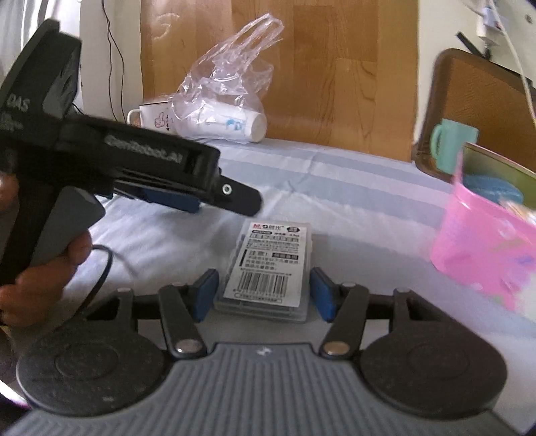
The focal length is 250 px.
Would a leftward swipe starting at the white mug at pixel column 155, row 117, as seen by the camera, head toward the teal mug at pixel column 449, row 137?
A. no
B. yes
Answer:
A
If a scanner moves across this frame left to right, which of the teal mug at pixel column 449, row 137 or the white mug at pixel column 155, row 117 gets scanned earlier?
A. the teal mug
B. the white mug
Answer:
B
